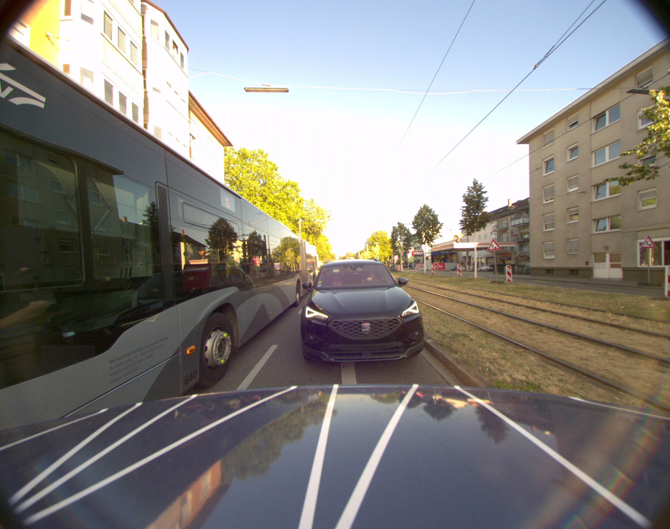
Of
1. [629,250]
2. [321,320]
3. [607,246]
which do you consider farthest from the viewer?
[607,246]

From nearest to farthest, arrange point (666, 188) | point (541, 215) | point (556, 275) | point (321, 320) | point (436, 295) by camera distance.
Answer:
1. point (321, 320)
2. point (436, 295)
3. point (666, 188)
4. point (556, 275)
5. point (541, 215)

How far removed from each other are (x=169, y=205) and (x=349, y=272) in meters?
3.17

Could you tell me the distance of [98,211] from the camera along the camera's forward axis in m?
1.73

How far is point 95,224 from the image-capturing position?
168 cm

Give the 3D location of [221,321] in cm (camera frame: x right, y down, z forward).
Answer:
(-171, 81, 351)

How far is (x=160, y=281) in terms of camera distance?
6.97 feet

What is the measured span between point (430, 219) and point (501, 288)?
14.4m

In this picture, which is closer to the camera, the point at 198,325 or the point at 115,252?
the point at 115,252

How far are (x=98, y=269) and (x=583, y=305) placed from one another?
12.3m

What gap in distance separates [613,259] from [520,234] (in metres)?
32.5

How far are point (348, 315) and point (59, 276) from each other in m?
2.66

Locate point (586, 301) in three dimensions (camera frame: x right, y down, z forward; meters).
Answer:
(9.38, 1.30, 8.82)

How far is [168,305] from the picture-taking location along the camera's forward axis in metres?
2.33

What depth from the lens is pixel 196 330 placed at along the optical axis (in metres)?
2.68

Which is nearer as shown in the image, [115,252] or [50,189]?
[50,189]

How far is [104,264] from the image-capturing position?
1833mm

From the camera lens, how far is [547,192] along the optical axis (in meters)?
22.8

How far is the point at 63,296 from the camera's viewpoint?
1.42 m

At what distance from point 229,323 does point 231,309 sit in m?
0.20

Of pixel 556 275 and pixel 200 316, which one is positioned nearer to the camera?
pixel 200 316

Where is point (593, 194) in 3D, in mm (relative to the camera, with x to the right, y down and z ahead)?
(20620, -5797, 18890)

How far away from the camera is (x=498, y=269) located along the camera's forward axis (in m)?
30.4
